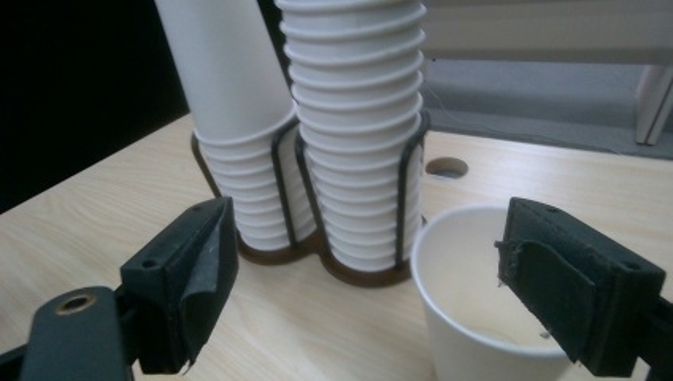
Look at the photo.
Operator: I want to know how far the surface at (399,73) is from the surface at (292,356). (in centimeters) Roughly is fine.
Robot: 21 cm.
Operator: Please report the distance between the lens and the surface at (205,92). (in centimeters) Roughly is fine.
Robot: 25 cm.
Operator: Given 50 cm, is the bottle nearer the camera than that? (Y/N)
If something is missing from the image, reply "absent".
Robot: absent
